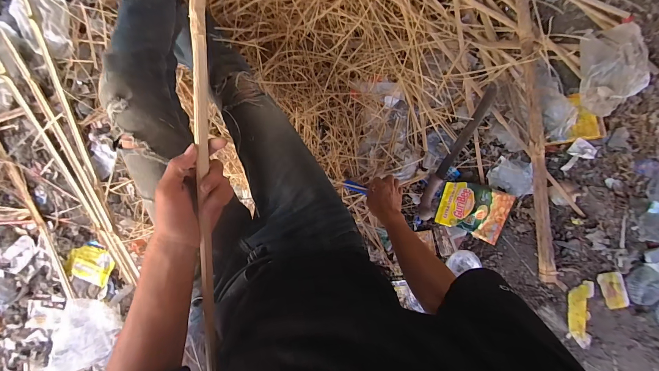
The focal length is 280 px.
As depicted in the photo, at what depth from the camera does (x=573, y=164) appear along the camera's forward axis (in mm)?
760

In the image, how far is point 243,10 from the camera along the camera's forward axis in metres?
0.806

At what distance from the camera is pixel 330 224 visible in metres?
0.536

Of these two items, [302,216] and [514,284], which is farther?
[514,284]

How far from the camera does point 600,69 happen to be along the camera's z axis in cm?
70.5

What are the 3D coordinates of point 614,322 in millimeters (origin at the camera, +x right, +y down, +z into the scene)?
(733, 353, 733)

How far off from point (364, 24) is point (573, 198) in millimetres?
741

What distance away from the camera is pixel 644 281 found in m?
0.728

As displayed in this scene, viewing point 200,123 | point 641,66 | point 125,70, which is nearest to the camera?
point 200,123

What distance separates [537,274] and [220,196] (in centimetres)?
82.6

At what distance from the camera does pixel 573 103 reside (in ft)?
2.397

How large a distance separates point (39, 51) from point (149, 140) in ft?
2.685

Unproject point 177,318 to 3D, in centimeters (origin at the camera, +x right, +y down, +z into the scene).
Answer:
(-20.3, 17.7, 37.9)

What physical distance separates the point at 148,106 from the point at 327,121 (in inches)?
19.23

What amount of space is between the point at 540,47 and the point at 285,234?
79.2 cm

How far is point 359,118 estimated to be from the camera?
0.841 m

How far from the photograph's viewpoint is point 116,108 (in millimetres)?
438

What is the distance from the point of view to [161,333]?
0.364m

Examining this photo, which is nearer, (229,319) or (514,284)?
(229,319)

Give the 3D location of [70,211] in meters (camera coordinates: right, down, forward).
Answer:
(-0.805, 0.082, 0.884)

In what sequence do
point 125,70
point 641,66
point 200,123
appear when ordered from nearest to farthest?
point 200,123
point 125,70
point 641,66

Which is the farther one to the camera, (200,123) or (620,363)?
(620,363)

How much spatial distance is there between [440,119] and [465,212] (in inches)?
10.55
